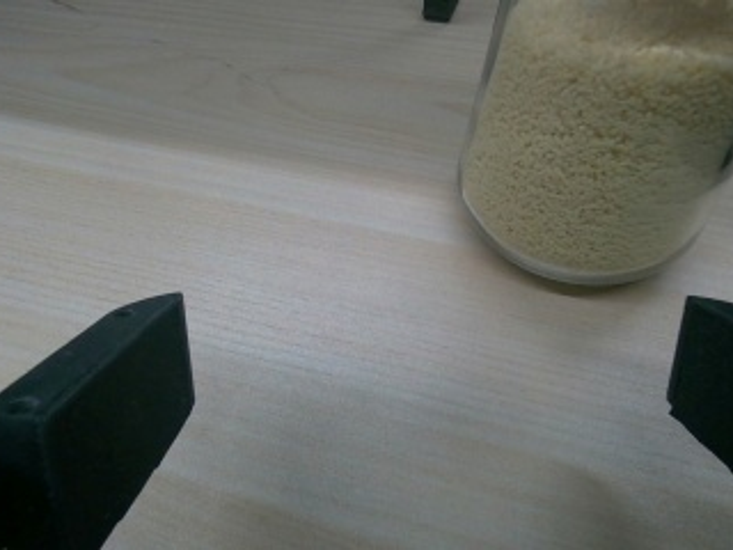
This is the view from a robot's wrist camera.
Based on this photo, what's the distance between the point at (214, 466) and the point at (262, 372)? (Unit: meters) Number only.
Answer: 0.023
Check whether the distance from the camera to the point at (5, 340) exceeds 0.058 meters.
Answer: yes
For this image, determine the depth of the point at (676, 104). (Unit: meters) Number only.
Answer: 0.089
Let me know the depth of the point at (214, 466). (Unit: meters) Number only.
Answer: 0.106
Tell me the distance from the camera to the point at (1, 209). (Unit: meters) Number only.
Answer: 0.158
